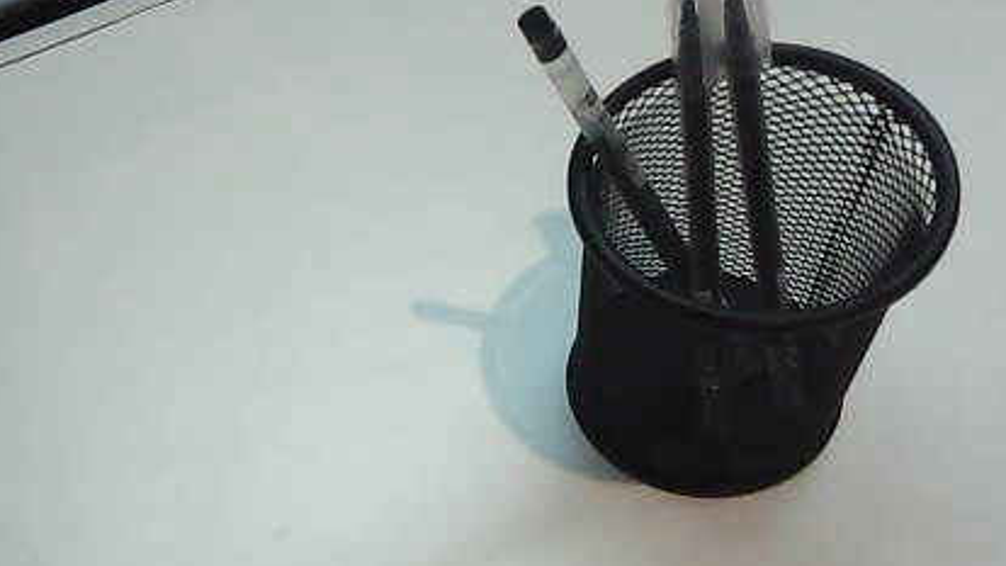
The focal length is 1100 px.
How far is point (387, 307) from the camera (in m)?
0.385
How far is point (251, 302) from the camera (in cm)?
39.4
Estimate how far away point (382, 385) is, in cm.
36.9
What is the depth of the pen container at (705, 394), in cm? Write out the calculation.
Physical span ~ 12.8 cm
Opposite edges: (603, 455), (843, 58)
Span in pixels = sqrt((843 - 603)**2 + (455 - 58)**2) = 464 px
Distance = focal length * physical span / span in pixels = 1100 * 12.8 / 464 = 30.3 cm
